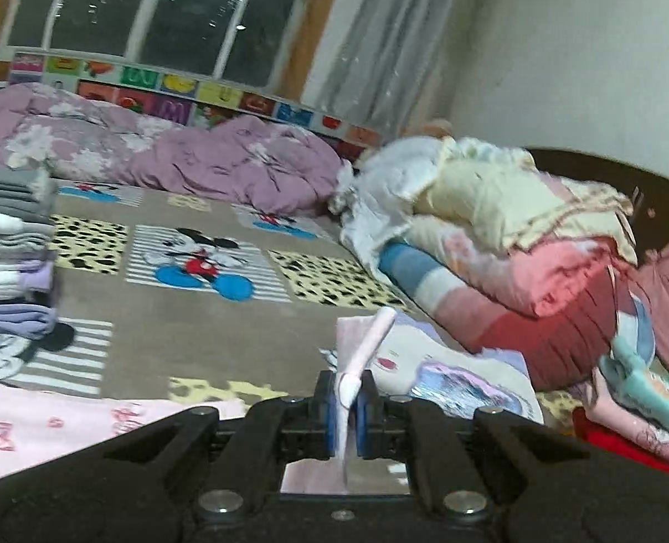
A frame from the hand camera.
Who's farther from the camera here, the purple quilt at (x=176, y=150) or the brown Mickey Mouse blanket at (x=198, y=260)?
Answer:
purple quilt
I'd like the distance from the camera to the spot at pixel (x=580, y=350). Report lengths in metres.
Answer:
0.633
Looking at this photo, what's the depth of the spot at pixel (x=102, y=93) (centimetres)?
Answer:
134.8
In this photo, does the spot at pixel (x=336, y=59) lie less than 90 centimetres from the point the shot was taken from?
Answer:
no
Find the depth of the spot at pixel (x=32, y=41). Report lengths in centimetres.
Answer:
113.6
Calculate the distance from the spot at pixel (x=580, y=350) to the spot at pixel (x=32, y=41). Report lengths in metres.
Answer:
2.053
